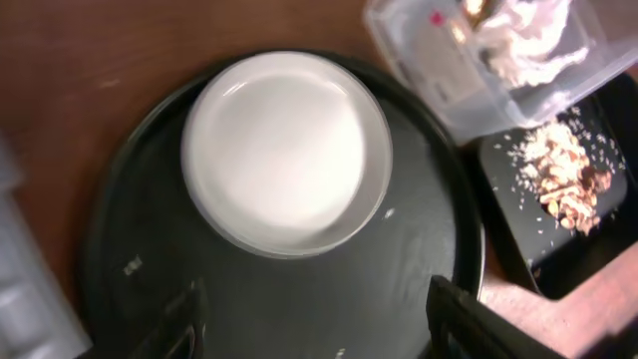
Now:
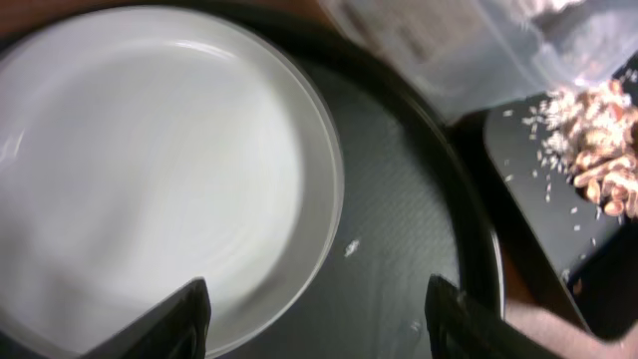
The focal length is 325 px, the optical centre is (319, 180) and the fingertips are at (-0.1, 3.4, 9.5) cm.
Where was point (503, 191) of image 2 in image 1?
[491, 196]
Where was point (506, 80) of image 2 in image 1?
[493, 120]
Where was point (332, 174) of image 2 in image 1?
[385, 163]
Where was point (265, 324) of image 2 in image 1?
[332, 245]
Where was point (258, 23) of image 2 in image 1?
[353, 69]
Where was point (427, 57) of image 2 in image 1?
[448, 102]
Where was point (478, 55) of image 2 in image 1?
[479, 104]
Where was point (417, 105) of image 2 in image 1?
[439, 131]
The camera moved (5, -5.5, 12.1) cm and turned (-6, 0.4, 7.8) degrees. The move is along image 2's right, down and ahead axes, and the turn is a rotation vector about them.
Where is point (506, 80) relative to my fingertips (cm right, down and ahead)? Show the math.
Match in image 1: (493, 120)
Lens distortion: small
Without the rotation = (493, 120) rotated by (6, -0.4, -7.8) degrees = (483, 61)
Shift in x = 483 - 506 = -23 px
Pixels from centre = 483 - 319 = 164 px
Depth = (focal length · move right - pixels from centre · move ahead) / shift = (325 · 5 - 164 · 12.1) / (-23) = (1625 - 1984.4) / (-23) = -359.4 / (-23) = 15.6 cm
Right of the camera ≈ 9.1 cm
Down from the camera ≈ -4.9 cm
Offset = (right, down, depth) - fingertips = (9.1, -4.9, 15.6) - (-0.1, 3.4, 9.5) = (9.2, -8.3, 6.1) cm
Between the fingers? no
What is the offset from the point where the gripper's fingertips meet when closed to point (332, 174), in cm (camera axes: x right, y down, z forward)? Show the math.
Match in image 1: (385, 163)
Lens distortion: small
Without the rotation = (385, 163) rotated by (6, -0.4, -7.8) degrees = (378, 120)
Shift in y = 120 - 174 = -54 px
Pixels from centre = 120 - 180 = -60 px
Depth = (focal length · move down - pixels from centre · move ahead) / shift = (325 · (-5.5) - (-60) · 12.1) / (-54) = (-1787.5 - (-726)) / (-54) = -1061.5 / (-54) = 19.7 cm
Right of the camera = (x - centre x) · depth / focal length = (332 - 319) · 19.7 / 325 = 0.8 cm
Down from the camera = (y - centre y) · depth / focal length = (174 - 180) · 19.7 / 325 = -0.4 cm
Offset = (right, down, depth) - fingertips = (0.8, -0.4, 19.7) - (-0.1, 3.4, 9.5) = (0.9, -3.8, 10.2) cm
Between the fingers? no
